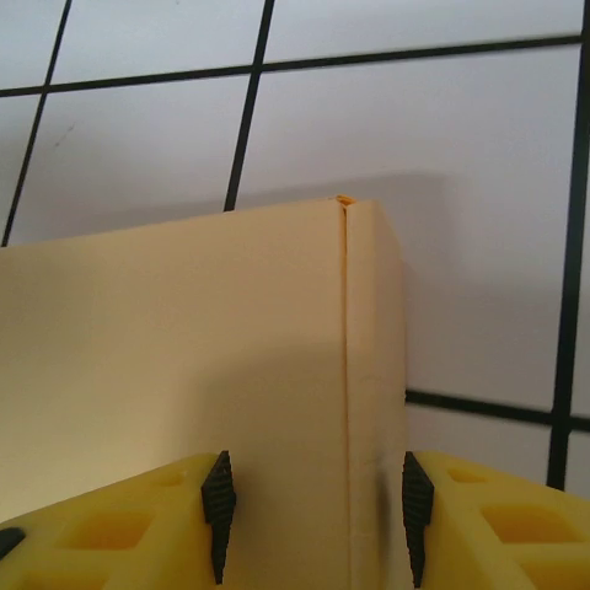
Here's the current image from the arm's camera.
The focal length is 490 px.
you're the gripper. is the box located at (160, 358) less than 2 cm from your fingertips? No
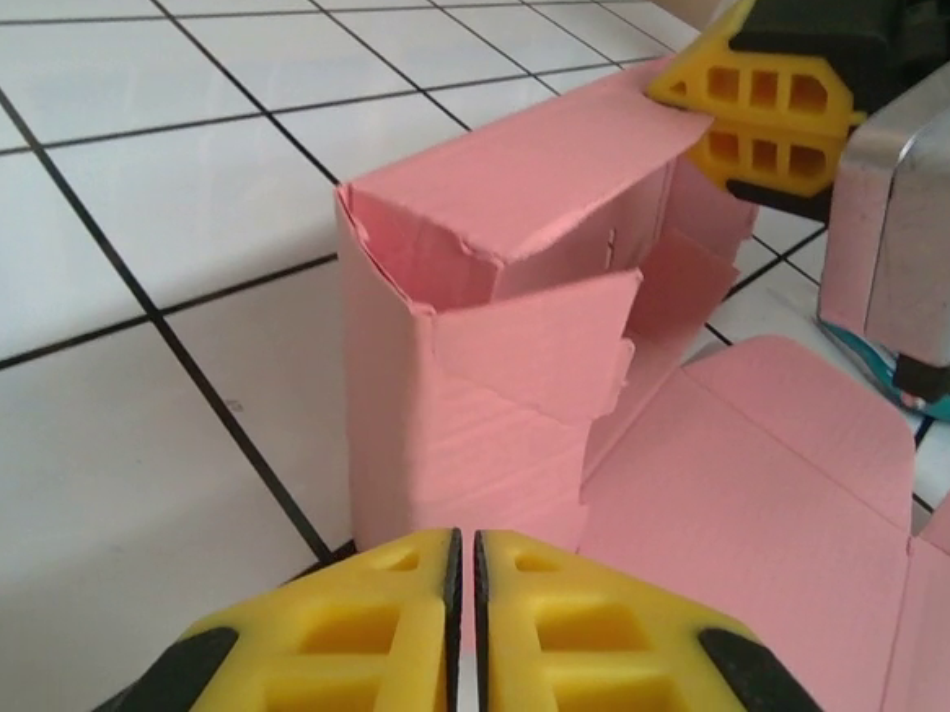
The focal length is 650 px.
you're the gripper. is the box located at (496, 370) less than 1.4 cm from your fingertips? No
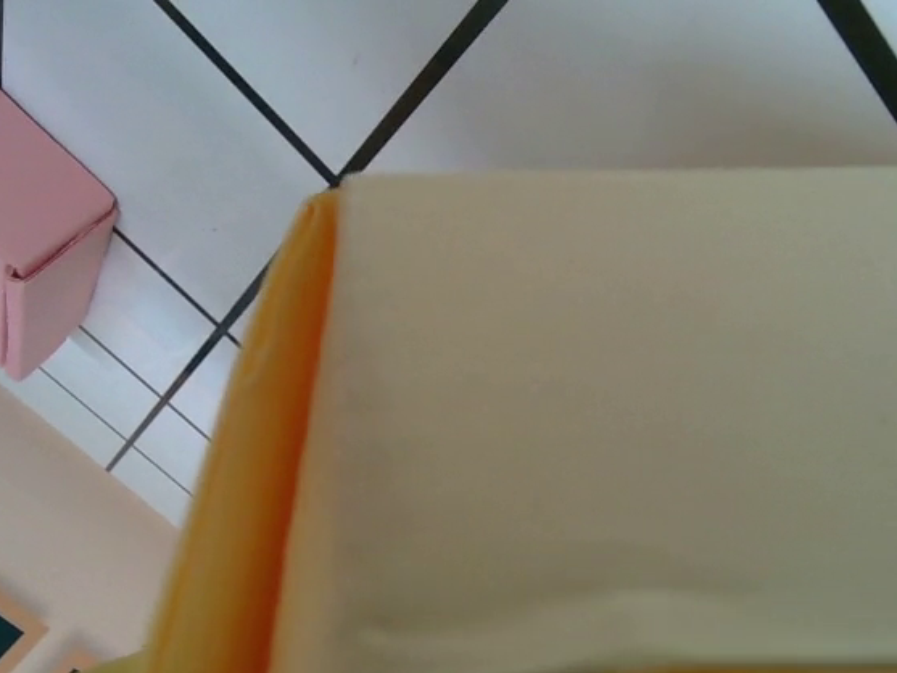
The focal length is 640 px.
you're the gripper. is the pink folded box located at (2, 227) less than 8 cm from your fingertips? No
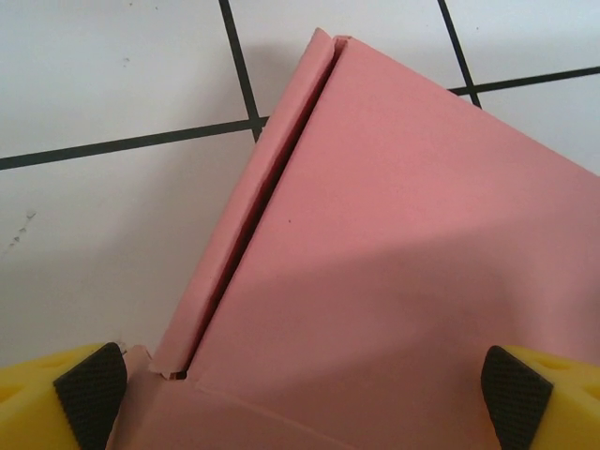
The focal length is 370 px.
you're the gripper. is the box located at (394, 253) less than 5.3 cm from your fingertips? Yes
